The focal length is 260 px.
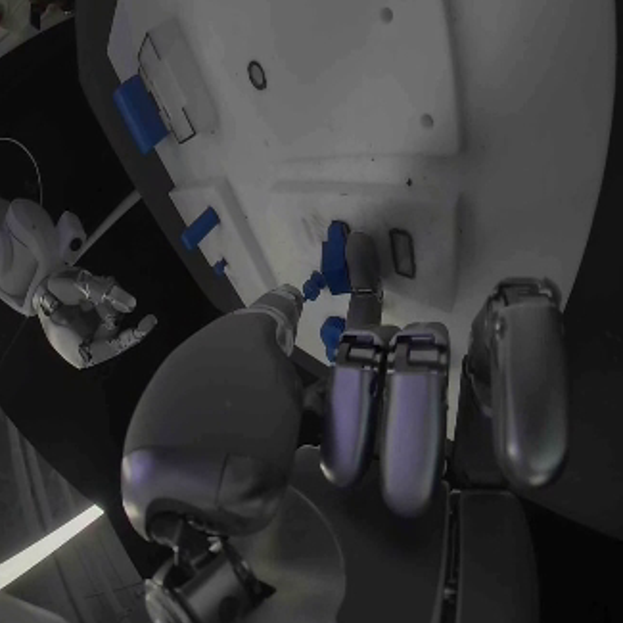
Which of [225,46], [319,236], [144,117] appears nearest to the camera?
[225,46]

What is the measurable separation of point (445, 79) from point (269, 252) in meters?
0.200

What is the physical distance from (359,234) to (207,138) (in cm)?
15.0

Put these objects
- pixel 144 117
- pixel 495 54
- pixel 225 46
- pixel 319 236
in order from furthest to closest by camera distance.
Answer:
pixel 144 117, pixel 319 236, pixel 225 46, pixel 495 54

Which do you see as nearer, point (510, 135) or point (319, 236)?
point (510, 135)

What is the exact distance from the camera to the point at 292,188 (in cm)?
15.2

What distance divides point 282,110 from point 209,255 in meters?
0.255

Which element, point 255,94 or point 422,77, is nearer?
point 422,77

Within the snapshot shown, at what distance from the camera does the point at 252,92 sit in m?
0.116

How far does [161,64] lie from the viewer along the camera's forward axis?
124mm

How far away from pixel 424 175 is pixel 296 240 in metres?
0.102

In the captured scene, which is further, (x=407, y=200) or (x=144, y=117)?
(x=144, y=117)

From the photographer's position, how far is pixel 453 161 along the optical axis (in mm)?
84

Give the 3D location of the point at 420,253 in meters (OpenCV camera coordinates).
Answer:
(0.050, -0.021, 0.113)

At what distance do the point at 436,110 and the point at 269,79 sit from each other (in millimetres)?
78

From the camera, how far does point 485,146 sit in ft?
0.236

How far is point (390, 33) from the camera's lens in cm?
6.2

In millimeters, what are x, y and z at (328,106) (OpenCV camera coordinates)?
(7, -68, 95)

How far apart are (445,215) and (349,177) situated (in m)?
0.053

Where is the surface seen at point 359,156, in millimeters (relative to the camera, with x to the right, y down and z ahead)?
(22, -58, 112)

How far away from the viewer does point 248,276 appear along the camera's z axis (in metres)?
0.286

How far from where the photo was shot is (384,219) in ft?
0.379

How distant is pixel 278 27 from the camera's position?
0.082 meters
